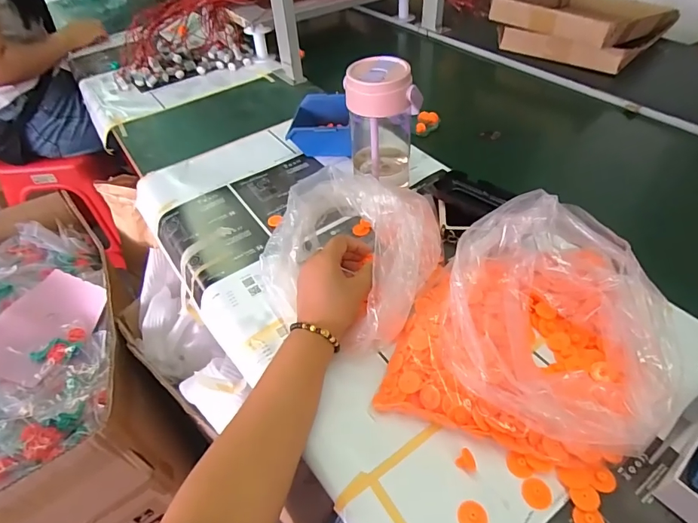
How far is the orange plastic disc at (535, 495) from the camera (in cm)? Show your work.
Edge pixels: (536, 478), (536, 509)
Real size: about 2.6 cm
Size in the image = 509 - 478 = 31 px
Focal length: about 420 px
Depth = focal length * real size / size in the image = 420 * 2.6 / 31 = 35.2 cm
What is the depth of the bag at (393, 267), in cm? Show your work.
Edge pixels: (417, 192), (350, 348)
Real size: about 19.4 cm
Size in the image = sqrt((417 - 350)^2 + (348 - 192)^2) = 170 px
Depth = focal length * real size / size in the image = 420 * 19.4 / 170 = 47.9 cm
